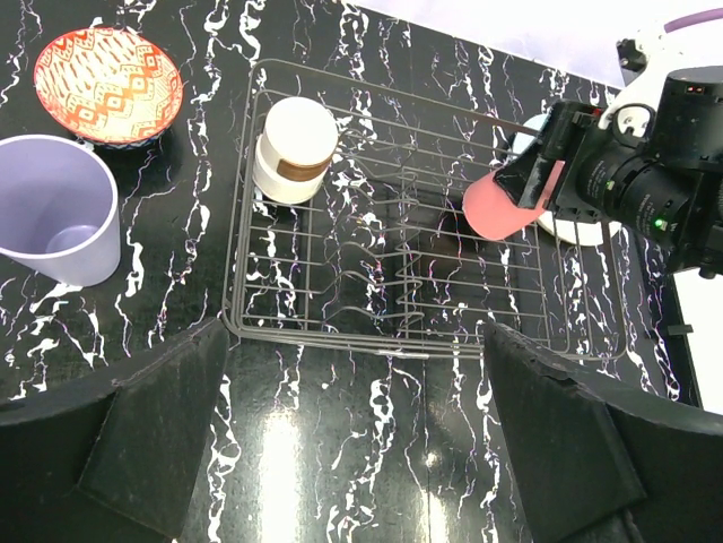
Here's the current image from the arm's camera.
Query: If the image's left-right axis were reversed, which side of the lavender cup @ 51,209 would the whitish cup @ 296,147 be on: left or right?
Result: Left
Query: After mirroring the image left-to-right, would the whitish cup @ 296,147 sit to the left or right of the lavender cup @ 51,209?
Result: Left
